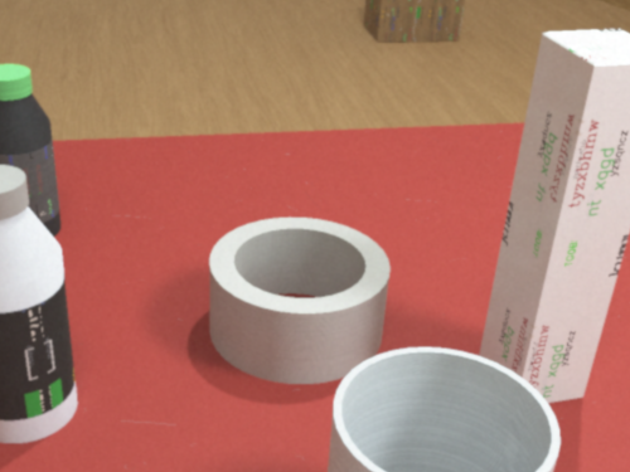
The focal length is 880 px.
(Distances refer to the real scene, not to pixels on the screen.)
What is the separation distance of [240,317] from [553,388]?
6.86 inches

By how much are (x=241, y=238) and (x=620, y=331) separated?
9.48 inches

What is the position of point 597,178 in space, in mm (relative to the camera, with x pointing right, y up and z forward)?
(131, 27, 414)

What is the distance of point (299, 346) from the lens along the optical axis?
0.473 meters

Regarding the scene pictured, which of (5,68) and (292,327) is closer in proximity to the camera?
(292,327)

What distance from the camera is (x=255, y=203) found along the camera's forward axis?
66.5cm

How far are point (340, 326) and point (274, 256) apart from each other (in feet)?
0.295

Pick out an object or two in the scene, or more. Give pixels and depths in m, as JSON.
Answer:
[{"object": "bottle", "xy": [9, 310], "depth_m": 0.394}, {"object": "box", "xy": [573, 203], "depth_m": 0.417}]

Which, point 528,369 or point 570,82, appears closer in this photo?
point 570,82

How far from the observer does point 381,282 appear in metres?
0.492

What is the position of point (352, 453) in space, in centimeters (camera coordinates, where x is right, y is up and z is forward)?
(1.4, -8.0, 32.2)

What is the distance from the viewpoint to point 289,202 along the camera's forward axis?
670 mm

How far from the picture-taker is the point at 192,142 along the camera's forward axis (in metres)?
0.753

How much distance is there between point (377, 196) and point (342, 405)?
13.84 inches

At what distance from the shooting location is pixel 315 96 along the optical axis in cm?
253.0

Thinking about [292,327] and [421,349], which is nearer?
[421,349]

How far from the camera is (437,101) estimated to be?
2549mm

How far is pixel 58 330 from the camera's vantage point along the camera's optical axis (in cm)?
42.0
